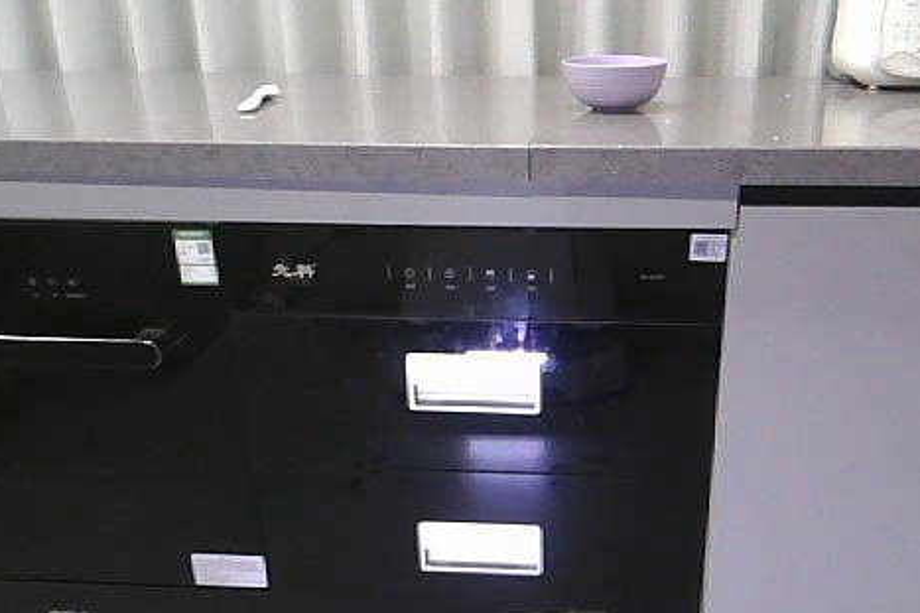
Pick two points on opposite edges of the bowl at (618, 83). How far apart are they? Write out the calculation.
Real size: about 11.5 cm
Opposite edges: (568, 83), (660, 83)
Size in the image = 660 - 568 = 92 px
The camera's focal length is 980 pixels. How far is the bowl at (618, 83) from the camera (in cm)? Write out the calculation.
Depth = focal length * real size / size in the image = 980 * 11.5 / 92 = 122.5 cm
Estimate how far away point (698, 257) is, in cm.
106.8
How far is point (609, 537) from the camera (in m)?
1.255
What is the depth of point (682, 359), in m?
1.133
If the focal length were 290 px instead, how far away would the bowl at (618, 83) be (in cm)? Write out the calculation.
Depth = focal length * real size / size in the image = 290 * 11.5 / 92 = 36.2 cm
